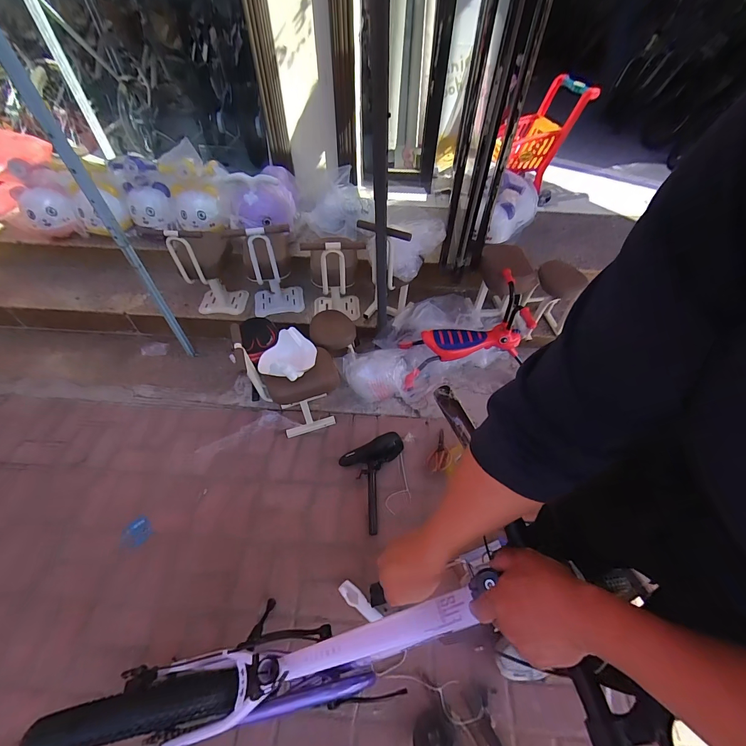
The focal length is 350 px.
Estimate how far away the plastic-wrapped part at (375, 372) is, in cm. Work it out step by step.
Endpoints: (342, 371), (409, 371)
Real size ~ 27.5 cm
Size in the image = 409 - 342 = 67 px
Depth = focal length * real size / size in the image = 350 * 27.5 / 67 = 143.7 cm
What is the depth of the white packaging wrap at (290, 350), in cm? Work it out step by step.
Endpoints: (295, 327), (261, 374)
Real size ~ 19.3 cm
Size in the image = sqrt((295 - 261)**2 + (374 - 327)**2) = 58 px
Depth = focal length * real size / size in the image = 350 * 19.3 / 58 = 116.5 cm
